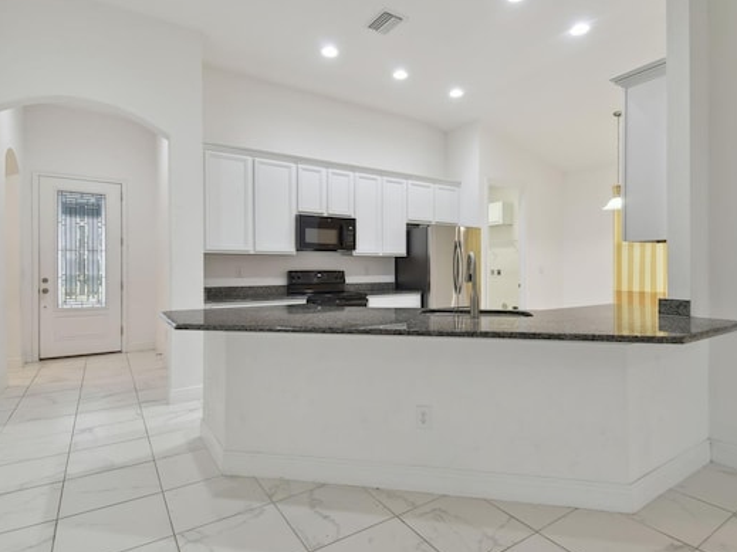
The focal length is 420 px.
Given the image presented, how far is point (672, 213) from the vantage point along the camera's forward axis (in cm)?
231

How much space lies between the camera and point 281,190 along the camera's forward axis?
4.35m

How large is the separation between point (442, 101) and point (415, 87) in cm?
51

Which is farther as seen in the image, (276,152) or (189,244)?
(276,152)

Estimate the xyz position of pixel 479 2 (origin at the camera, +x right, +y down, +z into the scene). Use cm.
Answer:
(88, -216, 325)

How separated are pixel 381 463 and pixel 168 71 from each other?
11.3 feet

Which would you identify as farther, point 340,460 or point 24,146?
point 24,146

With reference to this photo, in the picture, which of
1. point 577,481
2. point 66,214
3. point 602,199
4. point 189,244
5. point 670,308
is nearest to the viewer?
point 577,481

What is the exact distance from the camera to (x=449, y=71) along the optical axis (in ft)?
14.2

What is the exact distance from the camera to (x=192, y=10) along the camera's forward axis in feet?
11.0

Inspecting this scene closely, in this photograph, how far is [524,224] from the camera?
20.6ft

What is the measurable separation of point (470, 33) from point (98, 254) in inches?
203

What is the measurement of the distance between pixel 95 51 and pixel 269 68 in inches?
61.3

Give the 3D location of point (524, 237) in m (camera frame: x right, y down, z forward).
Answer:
(2.35, -0.58, 6.22)

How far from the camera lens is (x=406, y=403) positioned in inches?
81.9

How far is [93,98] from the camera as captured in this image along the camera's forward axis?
3.22 meters

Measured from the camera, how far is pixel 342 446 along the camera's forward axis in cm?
217

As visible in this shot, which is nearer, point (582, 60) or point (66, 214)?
point (582, 60)

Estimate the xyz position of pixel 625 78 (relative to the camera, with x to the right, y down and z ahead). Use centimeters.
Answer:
(162, -124, 257)

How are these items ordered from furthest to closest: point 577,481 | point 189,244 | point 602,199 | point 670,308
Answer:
point 602,199, point 189,244, point 670,308, point 577,481

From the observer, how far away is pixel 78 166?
5337mm

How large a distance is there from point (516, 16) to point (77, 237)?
5.57m

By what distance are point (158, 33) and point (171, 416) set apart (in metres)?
3.07
